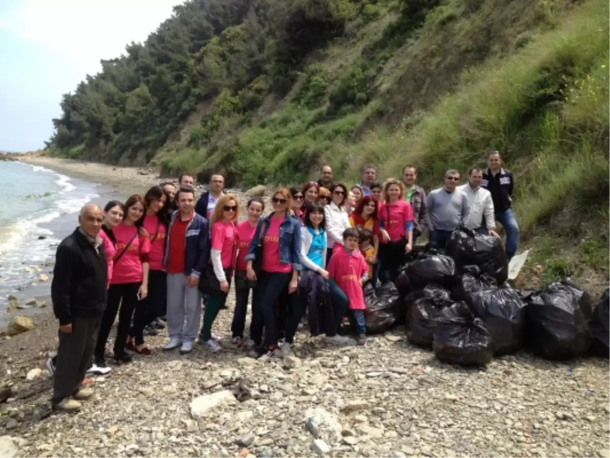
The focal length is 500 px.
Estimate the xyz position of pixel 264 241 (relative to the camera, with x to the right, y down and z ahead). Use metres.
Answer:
(-0.42, 0.13, 5.08)

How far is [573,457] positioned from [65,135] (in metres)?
85.8

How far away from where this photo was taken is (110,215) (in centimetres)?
464

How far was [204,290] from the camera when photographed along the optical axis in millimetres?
5133

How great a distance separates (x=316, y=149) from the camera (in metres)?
19.4

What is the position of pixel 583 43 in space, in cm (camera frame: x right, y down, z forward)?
(485, -323, 862)

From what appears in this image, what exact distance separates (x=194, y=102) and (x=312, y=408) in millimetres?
45850

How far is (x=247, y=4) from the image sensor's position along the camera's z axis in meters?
54.8

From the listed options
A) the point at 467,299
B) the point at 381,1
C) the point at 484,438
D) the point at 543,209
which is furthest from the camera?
the point at 381,1

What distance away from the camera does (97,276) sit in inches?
162

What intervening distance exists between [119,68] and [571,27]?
78.5 metres

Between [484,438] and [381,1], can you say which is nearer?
[484,438]

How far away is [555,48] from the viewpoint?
905cm

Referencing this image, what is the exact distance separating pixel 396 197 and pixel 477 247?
115 centimetres

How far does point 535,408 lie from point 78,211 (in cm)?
2067

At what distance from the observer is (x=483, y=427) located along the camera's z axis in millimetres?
3588

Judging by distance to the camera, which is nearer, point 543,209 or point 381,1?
point 543,209

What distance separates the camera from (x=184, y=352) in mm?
5223

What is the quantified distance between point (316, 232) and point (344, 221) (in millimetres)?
695

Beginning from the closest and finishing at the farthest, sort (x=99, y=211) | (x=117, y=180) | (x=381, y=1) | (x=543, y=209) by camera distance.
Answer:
(x=99, y=211)
(x=543, y=209)
(x=381, y=1)
(x=117, y=180)

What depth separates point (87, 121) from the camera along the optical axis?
227ft

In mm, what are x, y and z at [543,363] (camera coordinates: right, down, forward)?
(2208, 1247, 4598)

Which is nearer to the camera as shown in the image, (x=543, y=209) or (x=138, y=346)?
(x=138, y=346)
